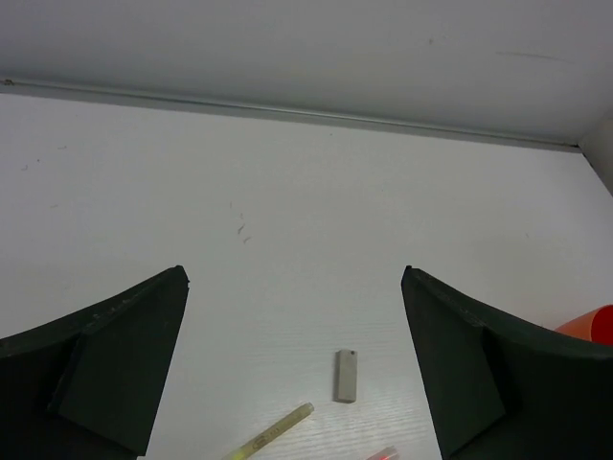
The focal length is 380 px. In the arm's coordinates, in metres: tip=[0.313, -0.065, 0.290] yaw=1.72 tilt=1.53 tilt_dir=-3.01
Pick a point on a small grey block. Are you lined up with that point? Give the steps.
Small grey block: at (346, 382)
Where the gripper would land if it went straight down: (231, 420)
Error right in the image ≈ 0.119 m
Error up in the image ≈ 0.041 m
Image right, in the arm's axes = (cos(yaw), sin(yaw)) = (cos(1.72), sin(1.72)) = (-0.149, 0.989)
Image up, in the arm's axes = (-sin(yaw), cos(yaw)) = (-0.989, -0.149)
Move = error right × image right + error up × image up = 0.119 × (-0.149, 0.989) + 0.041 × (-0.989, -0.149) = (-0.058, 0.112) m
Goal = tip + move = (0.313, -0.065) + (-0.058, 0.112) = (0.255, 0.047) m
Length of the move = √((-0.058)² + 0.112²) = 0.126 m
Lined up (within 0.02 m)? 0.126 ≥ 0.02, so no
